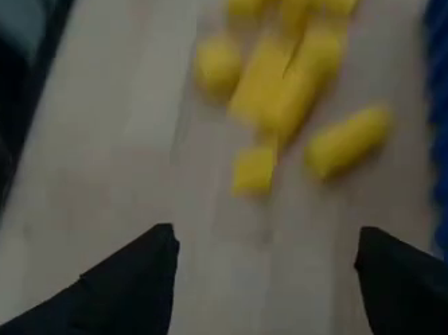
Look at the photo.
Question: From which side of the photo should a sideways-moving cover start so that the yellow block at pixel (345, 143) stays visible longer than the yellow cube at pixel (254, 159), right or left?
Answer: left

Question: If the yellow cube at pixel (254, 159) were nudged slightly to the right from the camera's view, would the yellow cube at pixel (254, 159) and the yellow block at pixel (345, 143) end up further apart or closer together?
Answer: closer together

